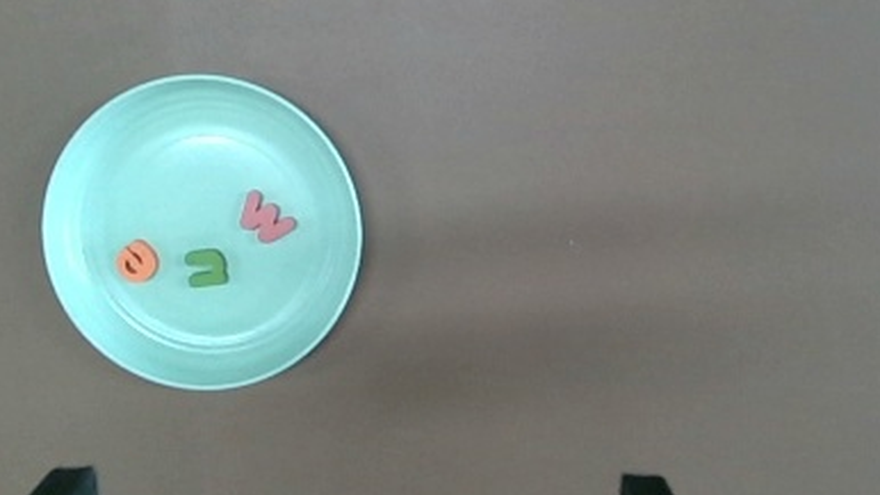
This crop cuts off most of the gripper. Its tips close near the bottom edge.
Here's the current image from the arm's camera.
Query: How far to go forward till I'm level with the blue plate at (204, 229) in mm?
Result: 403 millimeters
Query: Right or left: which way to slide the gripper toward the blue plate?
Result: left
